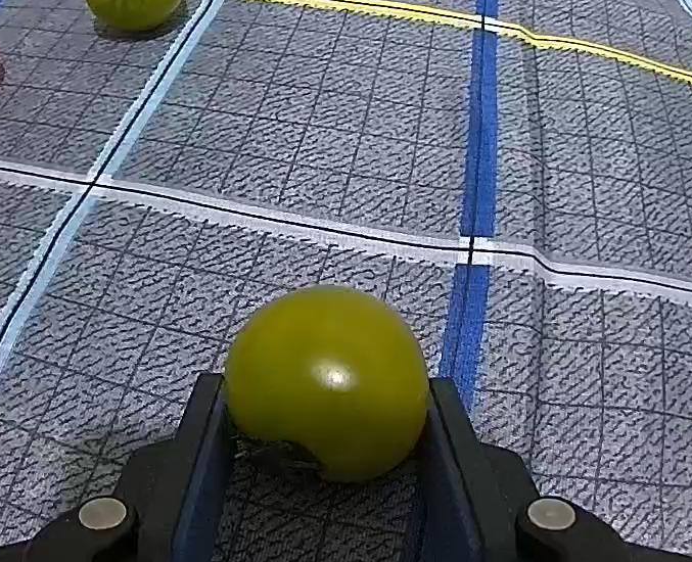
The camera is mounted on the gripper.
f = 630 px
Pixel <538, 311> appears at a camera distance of 5.8 inches.
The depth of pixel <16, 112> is 7.2 inches.
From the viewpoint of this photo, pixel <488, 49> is 8.2 inches away.
